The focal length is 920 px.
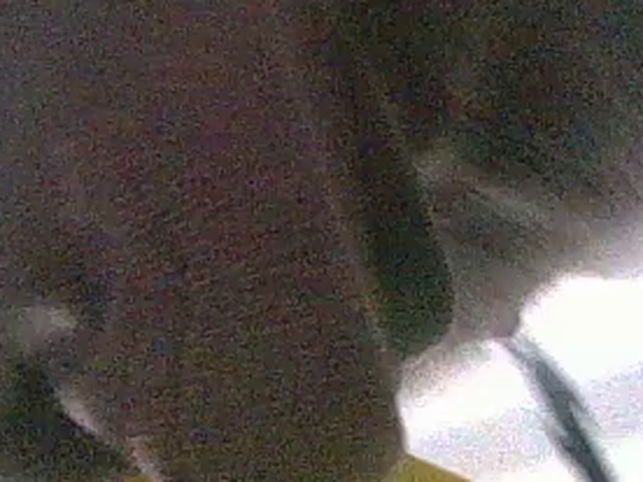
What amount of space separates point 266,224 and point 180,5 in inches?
0.99

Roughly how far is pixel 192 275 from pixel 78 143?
2.1 cm

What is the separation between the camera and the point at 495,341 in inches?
4.40

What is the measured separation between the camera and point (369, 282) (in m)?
0.101

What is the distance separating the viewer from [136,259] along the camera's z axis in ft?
0.343

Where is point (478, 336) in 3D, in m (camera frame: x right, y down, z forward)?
(0.018, 0.011, 0.112)

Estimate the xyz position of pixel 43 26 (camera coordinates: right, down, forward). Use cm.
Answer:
(-3.1, -2.4, 10.0)

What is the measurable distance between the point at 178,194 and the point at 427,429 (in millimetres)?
44

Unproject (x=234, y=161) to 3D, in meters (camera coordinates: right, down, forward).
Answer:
(-0.009, -0.009, 0.098)

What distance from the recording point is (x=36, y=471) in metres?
0.129

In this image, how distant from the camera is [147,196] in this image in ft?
0.336

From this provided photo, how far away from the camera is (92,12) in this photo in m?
0.098

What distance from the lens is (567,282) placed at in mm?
107

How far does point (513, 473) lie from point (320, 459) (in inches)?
1.74

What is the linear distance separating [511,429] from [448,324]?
1.7 cm

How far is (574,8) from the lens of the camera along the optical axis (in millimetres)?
93

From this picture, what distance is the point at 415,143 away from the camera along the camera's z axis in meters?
0.100
